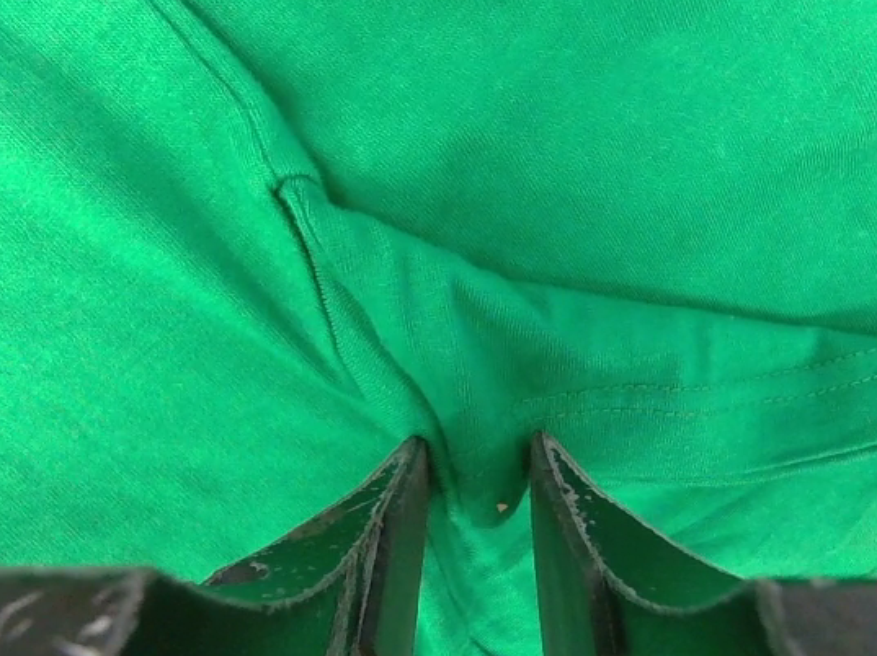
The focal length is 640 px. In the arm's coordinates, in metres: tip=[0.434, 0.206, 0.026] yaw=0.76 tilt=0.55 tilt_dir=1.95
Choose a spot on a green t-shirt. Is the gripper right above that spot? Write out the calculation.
Green t-shirt: at (680, 219)
Going straight down, the gripper lands at: (480, 449)
Gap right in the image ≈ 0.045 m
Gap up in the image ≈ 0.052 m
Image right, in the arm's axes = (cos(yaw), sin(yaw)) = (cos(0.76), sin(0.76)) = (0.725, 0.689)
Image up, in the arm's axes = (-sin(yaw), cos(yaw)) = (-0.689, 0.725)
Move = gap right × image right + gap up × image up = 0.045 × (0.725, 0.689) + 0.052 × (-0.689, 0.725) = (-0.003, 0.069) m
Goal = tip + move = (0.434, 0.206) + (-0.003, 0.069) = (0.431, 0.275) m
Distance to move = √((-0.003)² + 0.069²) = 0.069 m
Lined up (within 0.02 m)? 0.069 ≥ 0.02, so no
